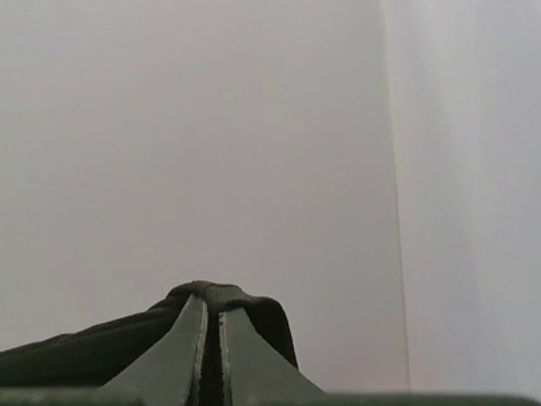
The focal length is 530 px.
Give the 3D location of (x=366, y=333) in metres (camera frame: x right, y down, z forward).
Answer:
(0.153, 0.209, 0.848)

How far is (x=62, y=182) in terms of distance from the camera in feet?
2.418

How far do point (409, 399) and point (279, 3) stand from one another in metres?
0.740

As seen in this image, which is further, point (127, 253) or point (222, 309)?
point (127, 253)

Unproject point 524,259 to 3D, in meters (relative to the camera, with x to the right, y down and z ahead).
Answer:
(0.226, 0.051, 0.489)

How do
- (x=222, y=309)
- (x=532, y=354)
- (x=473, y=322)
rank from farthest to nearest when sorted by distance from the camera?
1. (x=473, y=322)
2. (x=532, y=354)
3. (x=222, y=309)

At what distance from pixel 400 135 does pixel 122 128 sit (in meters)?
0.384

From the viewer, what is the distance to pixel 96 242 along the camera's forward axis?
2.502ft

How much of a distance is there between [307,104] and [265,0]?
0.150 meters

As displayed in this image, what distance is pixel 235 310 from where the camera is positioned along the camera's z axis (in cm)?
12.4

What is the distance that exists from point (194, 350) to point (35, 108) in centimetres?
70.8

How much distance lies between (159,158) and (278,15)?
9.97 inches

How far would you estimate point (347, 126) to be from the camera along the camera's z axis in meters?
0.767

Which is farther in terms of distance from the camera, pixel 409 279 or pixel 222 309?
pixel 409 279

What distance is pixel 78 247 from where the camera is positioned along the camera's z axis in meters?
0.760

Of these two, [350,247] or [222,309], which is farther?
[350,247]

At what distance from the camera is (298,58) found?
73.7 centimetres

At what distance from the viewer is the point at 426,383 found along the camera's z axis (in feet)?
2.588

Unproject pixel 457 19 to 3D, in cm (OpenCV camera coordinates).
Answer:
(18.1, -17.8, 53.9)

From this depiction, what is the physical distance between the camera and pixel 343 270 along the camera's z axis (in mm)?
819

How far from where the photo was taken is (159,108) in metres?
0.731

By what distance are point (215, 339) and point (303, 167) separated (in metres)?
0.675

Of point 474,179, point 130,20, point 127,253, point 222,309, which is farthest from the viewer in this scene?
point 127,253
